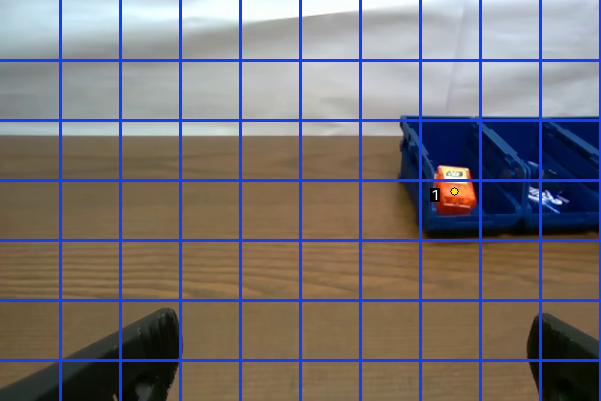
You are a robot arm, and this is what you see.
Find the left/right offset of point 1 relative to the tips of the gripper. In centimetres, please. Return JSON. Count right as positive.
{"right_cm": 9.6}
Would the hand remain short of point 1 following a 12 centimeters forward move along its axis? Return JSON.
{"answer": true}
